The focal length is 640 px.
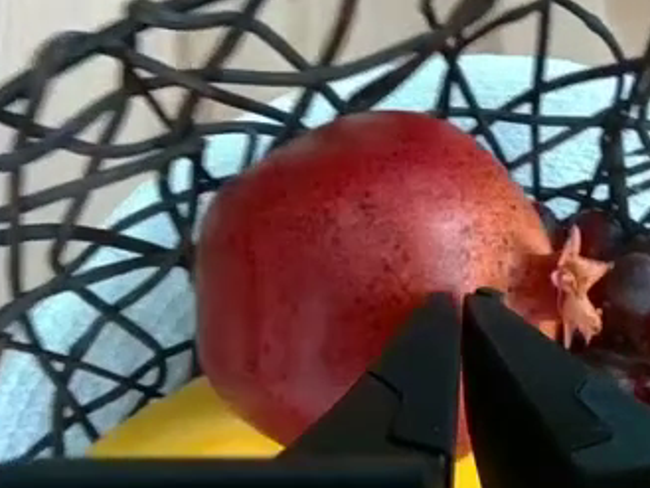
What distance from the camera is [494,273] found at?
11.9cm

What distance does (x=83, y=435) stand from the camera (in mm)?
215

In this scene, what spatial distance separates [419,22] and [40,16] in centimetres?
13.6

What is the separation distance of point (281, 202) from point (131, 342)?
11.7 centimetres

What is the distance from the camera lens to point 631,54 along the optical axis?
0.233 metres

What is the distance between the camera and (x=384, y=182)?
122 millimetres

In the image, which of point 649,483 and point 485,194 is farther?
point 485,194

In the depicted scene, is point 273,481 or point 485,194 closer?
point 273,481

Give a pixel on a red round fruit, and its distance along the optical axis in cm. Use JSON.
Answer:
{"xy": [354, 242], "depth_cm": 12.0}

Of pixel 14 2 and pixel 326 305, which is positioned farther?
pixel 14 2

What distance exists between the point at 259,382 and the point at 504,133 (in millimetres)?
139

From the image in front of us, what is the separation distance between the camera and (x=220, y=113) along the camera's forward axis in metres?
0.233

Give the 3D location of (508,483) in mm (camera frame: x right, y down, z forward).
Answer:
(22, 28, 74)

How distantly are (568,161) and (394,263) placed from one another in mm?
128

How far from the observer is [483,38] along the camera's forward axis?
0.766 feet

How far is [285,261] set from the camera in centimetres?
12.4

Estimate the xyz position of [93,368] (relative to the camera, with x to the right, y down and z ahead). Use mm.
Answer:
(-72, 39, 215)

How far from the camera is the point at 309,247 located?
0.401ft
